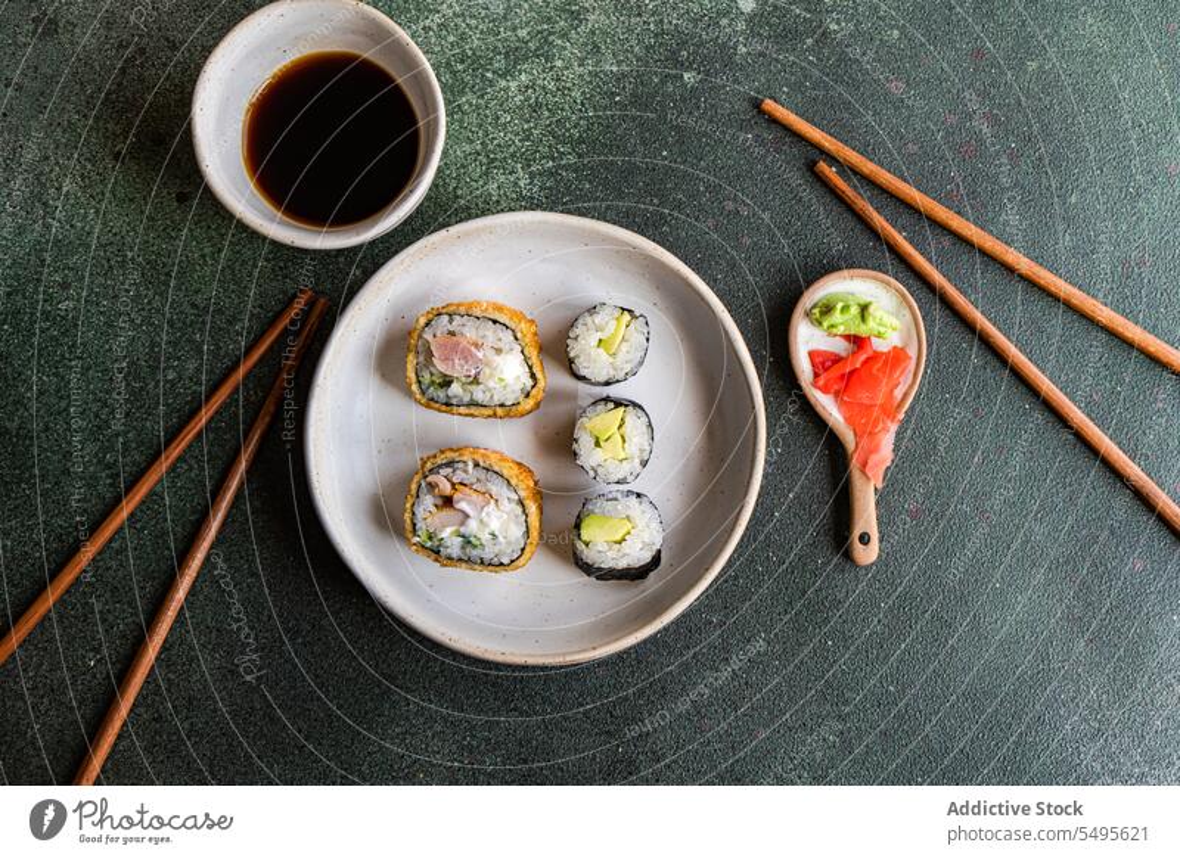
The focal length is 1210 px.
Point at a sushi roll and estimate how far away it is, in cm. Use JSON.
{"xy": [474, 510], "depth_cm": 44.1}
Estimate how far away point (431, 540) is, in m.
0.445
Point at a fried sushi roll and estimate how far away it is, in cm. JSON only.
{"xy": [475, 360], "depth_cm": 44.1}
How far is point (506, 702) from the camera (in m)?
0.475
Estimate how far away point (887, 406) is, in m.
0.477
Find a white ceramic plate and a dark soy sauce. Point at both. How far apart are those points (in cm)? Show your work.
White ceramic plate: pixel (665, 385), depth ≈ 46.9 cm
Dark soy sauce: pixel (331, 139), depth ≈ 44.4 cm
Offset in the image plane ≈ 15.3 cm
Depth offset = 46.9 - 44.4 = 2.5 cm
Straight-line distance = √(offset in the image plane² + depth offset²) = √(15.3² + 2.5²) = 15.5 cm
